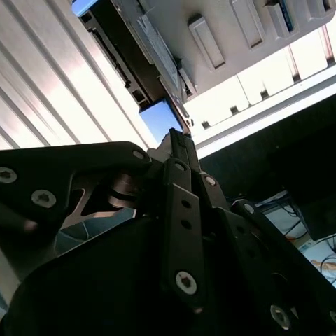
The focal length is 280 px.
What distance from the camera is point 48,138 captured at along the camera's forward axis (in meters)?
0.369

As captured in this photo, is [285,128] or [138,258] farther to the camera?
[285,128]

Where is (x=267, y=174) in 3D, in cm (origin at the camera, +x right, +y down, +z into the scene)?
(48.3, 3.2, 135.9)

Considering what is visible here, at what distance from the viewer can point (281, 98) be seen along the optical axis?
1.125ft

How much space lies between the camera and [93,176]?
9.6cm

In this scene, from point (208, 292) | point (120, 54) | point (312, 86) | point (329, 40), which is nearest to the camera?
point (208, 292)

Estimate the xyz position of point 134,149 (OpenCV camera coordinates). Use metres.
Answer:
(-0.014, -0.008, 0.113)

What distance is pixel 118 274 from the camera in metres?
0.066

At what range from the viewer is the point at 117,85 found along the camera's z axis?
333 millimetres

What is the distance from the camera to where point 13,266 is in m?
0.064

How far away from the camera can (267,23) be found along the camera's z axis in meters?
0.290

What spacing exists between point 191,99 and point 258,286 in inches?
11.40

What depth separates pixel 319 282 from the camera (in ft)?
0.284

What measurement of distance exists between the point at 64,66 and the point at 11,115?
0.331ft

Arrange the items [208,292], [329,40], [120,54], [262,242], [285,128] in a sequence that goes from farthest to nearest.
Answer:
[285,128] > [329,40] > [120,54] > [262,242] > [208,292]

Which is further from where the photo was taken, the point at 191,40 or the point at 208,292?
the point at 191,40

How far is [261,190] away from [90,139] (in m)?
1.136

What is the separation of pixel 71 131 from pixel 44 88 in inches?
2.47

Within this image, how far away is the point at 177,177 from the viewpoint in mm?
108

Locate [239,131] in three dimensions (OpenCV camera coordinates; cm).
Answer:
(9.3, -4.8, 36.4)

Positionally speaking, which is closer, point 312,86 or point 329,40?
point 329,40

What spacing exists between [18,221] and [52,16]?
0.975 feet

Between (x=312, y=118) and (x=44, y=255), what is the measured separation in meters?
1.338
